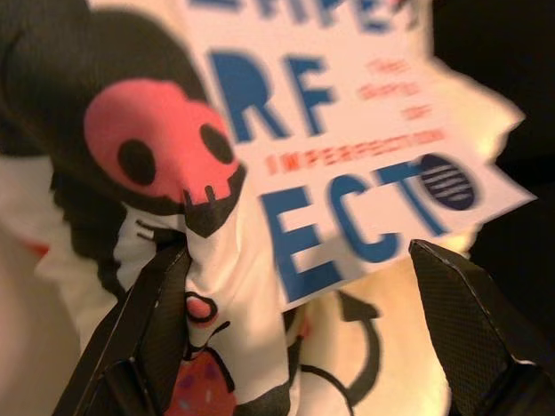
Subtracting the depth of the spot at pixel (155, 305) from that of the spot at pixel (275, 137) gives 3 inches.
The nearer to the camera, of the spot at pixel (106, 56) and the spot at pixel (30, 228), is the spot at pixel (106, 56).
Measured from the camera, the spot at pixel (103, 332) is 3 inches away.
